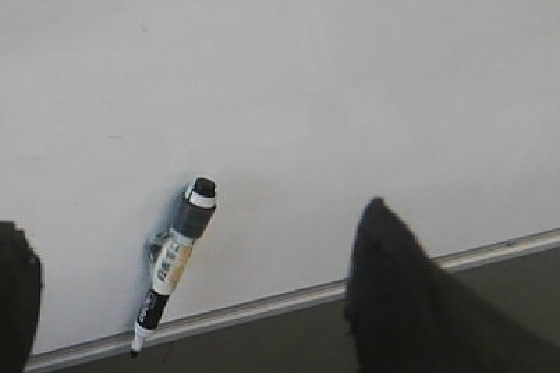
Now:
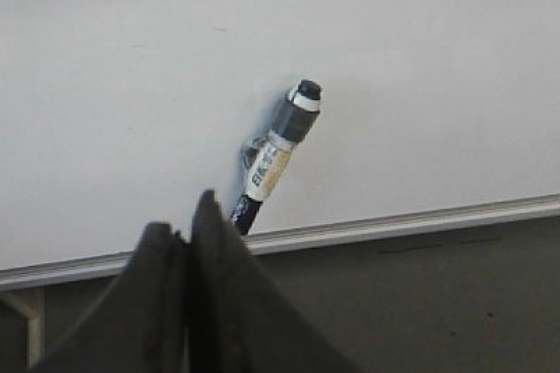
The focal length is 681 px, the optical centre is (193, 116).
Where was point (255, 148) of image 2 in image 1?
[158, 244]
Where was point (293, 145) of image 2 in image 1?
[193, 240]
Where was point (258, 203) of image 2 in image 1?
[165, 297]
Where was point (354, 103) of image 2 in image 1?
[248, 192]
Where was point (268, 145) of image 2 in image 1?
[169, 241]
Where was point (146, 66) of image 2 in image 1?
[45, 177]
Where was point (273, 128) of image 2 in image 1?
[173, 226]
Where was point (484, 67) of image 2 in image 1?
[362, 150]
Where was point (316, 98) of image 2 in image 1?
[211, 194]
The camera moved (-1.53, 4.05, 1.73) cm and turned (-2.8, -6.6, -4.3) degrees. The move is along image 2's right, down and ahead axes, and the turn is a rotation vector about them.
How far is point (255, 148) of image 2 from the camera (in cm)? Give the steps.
Same point in image 1: (158, 244)
Lens distortion: small
With the camera's turn undone = (158, 244) rotated by (2.8, 6.6, 4.3) degrees = (228, 210)
Parallax in y = 210 − 148 = 62 px
Pixels from centre = 210 − 116 = 94 px
Depth = (focal length × move down − pixels from centre × move ahead) ÷ parallax = (681 × 4.05 − 94 × 1.73) ÷ 62 = (2758.05 − 162.62) ÷ 62 = 2595.43 ÷ 62 = 41.9 cm
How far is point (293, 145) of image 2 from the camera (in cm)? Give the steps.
Same point in image 1: (193, 240)
Lens distortion: small
With the camera's turn undone = (193, 240) rotated by (2.8, 6.6, 4.3) degrees = (263, 209)
Parallax in y = 209 − 145 = 64 px
Pixels from centre = 209 − 116 = 93 px
Depth = (focal length × move down − pixels from centre × move ahead) ÷ parallax = (681 × 4.05 − 93 × 1.73) ÷ 64 = (2758.05 − 160.89) ÷ 64 = 2597.16 ÷ 64 = 40.6 cm
